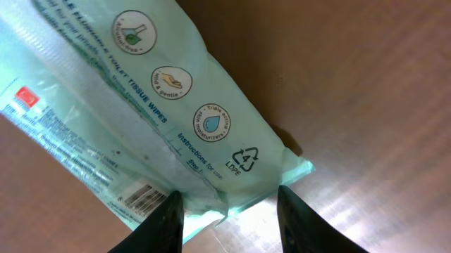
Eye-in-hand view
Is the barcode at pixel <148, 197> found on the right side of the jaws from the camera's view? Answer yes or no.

No

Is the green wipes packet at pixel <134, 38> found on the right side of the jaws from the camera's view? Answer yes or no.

No

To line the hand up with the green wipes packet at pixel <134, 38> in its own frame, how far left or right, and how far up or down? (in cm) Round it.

left: 3 / up: 7

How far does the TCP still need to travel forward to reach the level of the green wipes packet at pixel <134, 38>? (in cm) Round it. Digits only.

1

